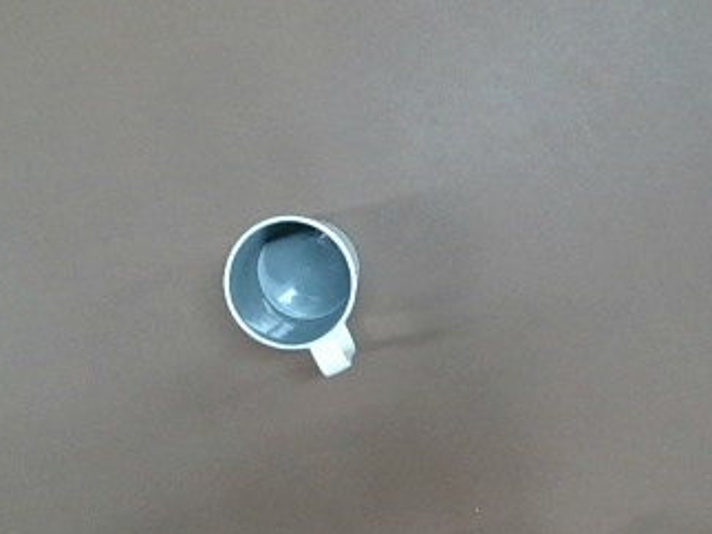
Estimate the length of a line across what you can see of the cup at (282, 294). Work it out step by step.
True size ≈ 9.2 cm
Opposite edges: (226, 291), (354, 299)
Size in pixels = √((354 − 226)² + (299 − 291)²) = 128 px
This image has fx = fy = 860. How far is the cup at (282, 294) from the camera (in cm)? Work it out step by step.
Depth = focal length × true size / size in pixels = 860 × 9.2 / 128 = 61.8 cm
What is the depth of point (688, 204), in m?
0.607
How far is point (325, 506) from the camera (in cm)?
64.6
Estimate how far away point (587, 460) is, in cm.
63.5
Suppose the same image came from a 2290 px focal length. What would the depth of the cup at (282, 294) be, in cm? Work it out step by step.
Depth = focal length × true size / size in pixels = 2290 × 9.2 / 128 = 164.6 cm
